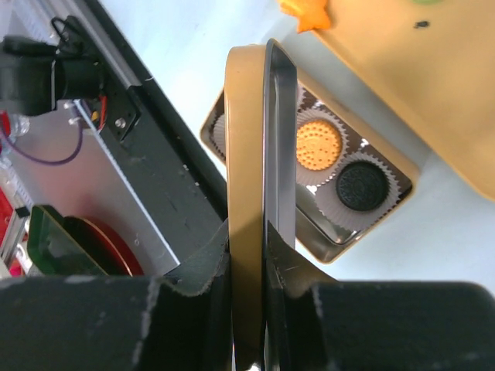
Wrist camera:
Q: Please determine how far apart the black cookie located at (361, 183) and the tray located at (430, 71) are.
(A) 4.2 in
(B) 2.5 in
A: (A)
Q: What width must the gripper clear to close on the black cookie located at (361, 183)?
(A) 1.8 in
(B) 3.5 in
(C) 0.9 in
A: (A)
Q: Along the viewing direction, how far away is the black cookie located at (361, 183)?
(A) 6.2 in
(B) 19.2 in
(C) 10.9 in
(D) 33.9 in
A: (C)
